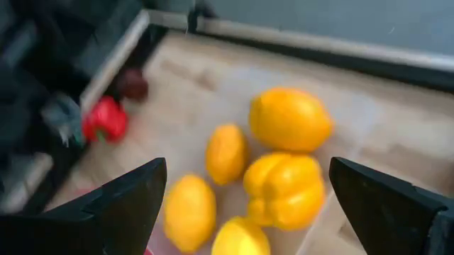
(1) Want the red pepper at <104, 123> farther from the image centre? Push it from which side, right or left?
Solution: right
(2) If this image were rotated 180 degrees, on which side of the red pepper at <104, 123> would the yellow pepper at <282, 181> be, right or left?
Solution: left
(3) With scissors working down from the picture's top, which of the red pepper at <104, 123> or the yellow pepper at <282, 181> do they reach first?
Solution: the red pepper
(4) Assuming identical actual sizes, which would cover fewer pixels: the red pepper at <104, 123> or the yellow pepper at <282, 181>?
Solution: the red pepper
